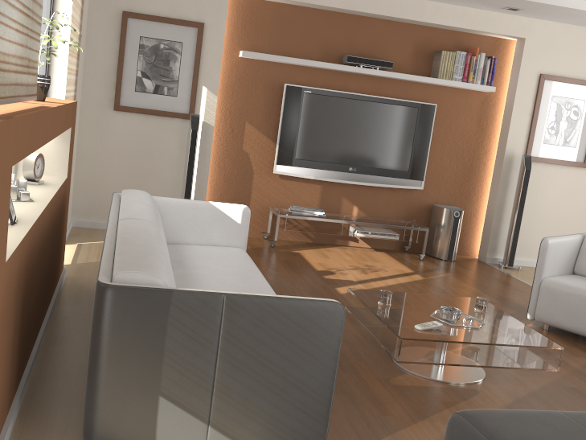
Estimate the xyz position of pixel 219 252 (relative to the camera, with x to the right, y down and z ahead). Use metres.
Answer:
(-0.46, 0.21, 4.49)

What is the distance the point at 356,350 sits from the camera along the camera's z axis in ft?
13.7

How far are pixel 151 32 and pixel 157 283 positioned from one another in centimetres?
438

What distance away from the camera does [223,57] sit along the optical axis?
6.83m

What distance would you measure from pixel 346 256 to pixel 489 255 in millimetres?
1685

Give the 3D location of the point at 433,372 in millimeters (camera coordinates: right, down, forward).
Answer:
(775, 838, 3956)

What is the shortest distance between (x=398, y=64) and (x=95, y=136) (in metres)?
3.07

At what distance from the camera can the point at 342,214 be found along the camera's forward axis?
23.8 feet

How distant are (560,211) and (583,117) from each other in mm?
1000

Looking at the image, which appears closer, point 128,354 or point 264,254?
point 128,354

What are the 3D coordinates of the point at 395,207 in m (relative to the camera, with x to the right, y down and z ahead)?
(1.07, -0.13, 7.50)

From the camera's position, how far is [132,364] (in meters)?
2.51

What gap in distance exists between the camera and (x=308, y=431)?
271cm

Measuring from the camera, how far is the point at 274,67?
274 inches

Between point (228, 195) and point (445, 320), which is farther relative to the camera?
point (228, 195)

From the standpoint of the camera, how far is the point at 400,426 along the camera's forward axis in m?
3.21

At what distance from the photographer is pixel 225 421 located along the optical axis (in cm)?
263

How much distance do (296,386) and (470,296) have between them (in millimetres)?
3572

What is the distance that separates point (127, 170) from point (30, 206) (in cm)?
332

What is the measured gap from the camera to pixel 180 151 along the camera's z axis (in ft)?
21.8

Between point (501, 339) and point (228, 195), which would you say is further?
point (228, 195)

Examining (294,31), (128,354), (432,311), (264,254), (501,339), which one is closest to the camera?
(128,354)

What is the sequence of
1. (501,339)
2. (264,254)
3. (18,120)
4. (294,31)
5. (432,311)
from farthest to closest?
(294,31), (264,254), (432,311), (501,339), (18,120)
